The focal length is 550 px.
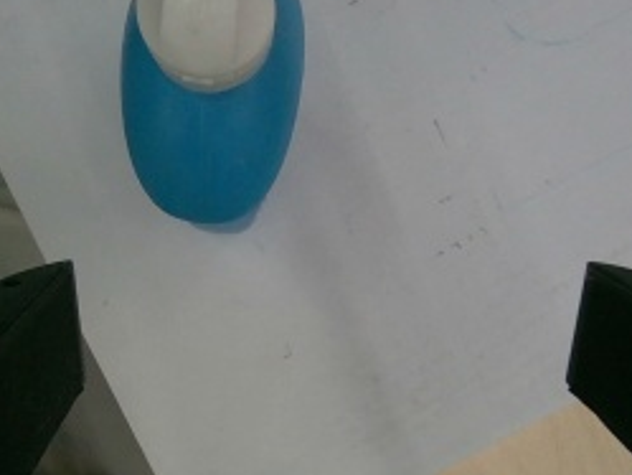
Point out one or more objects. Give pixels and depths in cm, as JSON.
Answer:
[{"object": "bottle", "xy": [211, 74], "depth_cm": 13.4}]

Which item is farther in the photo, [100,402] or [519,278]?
[100,402]

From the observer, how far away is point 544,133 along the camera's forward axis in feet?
1.10

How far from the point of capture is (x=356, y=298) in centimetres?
32.3

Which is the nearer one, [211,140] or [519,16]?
[211,140]

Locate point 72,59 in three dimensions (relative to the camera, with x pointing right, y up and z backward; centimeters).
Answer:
(-13.8, 10.1, -30.5)

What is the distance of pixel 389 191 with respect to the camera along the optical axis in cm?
32.6

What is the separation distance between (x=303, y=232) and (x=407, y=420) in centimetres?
12.7

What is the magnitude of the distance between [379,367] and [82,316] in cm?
17.5

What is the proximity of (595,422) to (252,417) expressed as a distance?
20.8 cm

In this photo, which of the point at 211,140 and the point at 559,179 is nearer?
the point at 211,140

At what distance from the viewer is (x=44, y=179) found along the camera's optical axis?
0.995 feet

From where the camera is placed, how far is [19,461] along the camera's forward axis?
0.07m

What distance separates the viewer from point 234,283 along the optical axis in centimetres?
31.5

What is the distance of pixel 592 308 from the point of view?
0.10m

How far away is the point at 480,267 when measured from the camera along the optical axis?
332 millimetres

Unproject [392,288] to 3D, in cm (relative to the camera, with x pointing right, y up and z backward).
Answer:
(4.4, -3.0, -32.6)

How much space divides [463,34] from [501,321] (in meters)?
0.17
